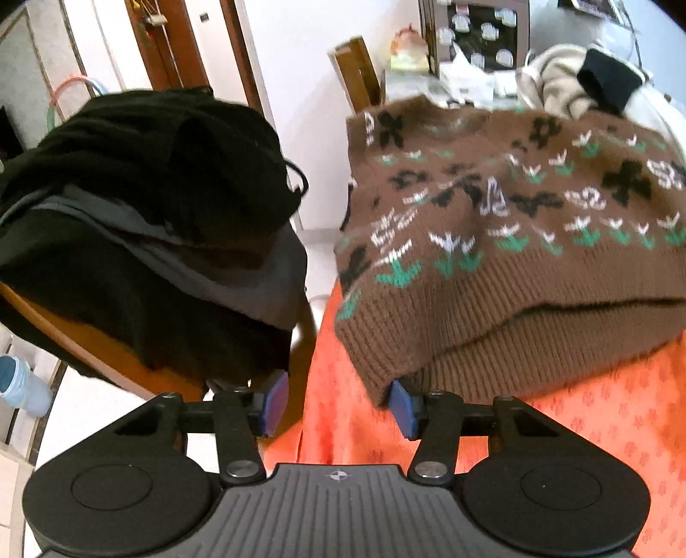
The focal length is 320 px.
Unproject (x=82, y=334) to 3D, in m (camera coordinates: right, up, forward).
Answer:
(-0.265, -0.045, 0.250)

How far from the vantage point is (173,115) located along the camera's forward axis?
0.24 meters

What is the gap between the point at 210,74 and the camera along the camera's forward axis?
2.76 m

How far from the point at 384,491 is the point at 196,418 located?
0.06 meters

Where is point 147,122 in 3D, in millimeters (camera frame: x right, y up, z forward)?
(-184, 163, 235)

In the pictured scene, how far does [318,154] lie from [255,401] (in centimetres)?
122.3

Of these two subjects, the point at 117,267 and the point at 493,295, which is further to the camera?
the point at 117,267

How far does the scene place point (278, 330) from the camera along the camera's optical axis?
1.589 feet

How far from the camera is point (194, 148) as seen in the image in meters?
0.26

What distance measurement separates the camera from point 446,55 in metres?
0.63

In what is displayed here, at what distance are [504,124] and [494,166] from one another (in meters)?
0.14

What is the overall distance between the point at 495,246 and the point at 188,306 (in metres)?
0.33

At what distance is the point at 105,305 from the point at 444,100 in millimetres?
686

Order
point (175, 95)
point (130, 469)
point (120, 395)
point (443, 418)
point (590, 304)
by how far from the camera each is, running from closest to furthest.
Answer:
1. point (130, 469)
2. point (443, 418)
3. point (590, 304)
4. point (175, 95)
5. point (120, 395)

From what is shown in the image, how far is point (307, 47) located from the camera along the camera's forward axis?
0.83m

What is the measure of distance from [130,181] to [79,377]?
153.1cm

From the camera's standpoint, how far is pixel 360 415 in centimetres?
19.2

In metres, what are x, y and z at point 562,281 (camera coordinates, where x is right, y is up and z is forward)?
(0.143, 0.007, 0.165)

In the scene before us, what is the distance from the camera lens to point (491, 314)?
17.1cm

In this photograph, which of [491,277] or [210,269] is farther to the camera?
[210,269]

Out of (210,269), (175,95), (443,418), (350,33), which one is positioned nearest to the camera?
(443,418)

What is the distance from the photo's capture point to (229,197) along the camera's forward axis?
12.21 inches

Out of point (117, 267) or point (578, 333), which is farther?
point (117, 267)
